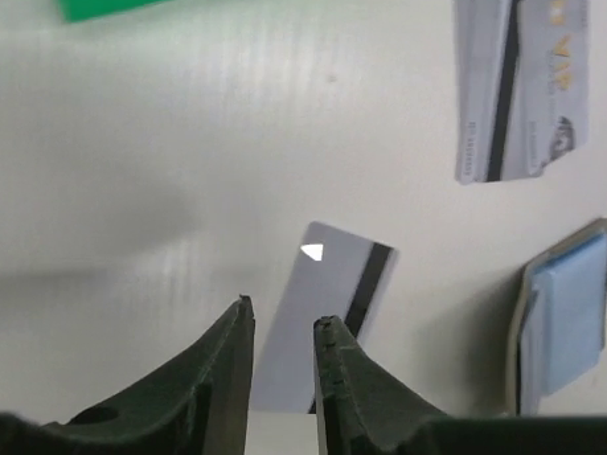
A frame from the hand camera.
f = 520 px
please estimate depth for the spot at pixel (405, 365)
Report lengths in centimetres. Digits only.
26.2
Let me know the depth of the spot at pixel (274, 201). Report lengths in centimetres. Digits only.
19.8
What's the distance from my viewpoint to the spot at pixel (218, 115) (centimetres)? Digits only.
17.8
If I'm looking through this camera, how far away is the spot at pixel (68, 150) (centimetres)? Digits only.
15.6
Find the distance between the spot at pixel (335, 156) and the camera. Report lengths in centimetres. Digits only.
20.7
